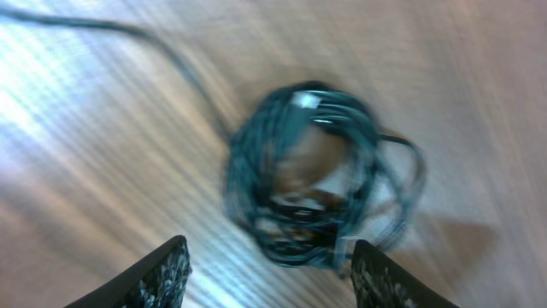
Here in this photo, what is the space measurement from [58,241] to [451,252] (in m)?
0.291

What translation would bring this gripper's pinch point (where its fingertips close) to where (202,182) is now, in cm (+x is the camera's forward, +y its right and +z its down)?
(7.5, -4.3, -1.7)

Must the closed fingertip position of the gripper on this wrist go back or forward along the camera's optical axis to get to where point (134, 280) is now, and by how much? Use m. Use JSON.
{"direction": "back", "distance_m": 0.032}

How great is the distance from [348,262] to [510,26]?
18.8 cm

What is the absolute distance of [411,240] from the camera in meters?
0.218

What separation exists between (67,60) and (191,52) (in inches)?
2.35

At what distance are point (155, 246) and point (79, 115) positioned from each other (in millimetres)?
93

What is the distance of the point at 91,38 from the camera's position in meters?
0.132

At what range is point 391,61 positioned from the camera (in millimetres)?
160

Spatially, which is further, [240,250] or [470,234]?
[470,234]

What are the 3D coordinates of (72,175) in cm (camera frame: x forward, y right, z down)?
(15.6, -11.5, 1.2)

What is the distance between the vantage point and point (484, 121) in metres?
0.186

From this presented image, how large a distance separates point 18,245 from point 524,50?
0.334m

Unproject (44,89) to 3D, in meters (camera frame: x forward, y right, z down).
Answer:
(0.137, -0.115, -0.033)

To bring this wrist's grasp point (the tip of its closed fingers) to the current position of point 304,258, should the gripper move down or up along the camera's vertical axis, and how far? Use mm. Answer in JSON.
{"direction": "down", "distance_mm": 42}

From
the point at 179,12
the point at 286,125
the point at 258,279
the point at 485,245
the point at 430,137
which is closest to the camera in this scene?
the point at 179,12

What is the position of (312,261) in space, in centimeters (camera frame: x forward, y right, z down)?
(20.2, 2.8, 7.8)

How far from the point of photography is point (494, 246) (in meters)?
0.237

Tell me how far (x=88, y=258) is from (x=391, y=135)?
0.694ft

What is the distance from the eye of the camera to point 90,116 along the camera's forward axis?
146mm

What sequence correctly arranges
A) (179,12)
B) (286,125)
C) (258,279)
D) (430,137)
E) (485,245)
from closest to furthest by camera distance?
(179,12) → (286,125) → (430,137) → (258,279) → (485,245)

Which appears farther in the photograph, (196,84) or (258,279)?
(258,279)

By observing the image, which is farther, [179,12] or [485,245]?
[485,245]

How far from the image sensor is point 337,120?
0.545 ft

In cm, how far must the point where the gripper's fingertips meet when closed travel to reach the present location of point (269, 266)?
11.9

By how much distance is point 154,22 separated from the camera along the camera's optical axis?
0.134 m

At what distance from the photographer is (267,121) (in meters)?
0.160
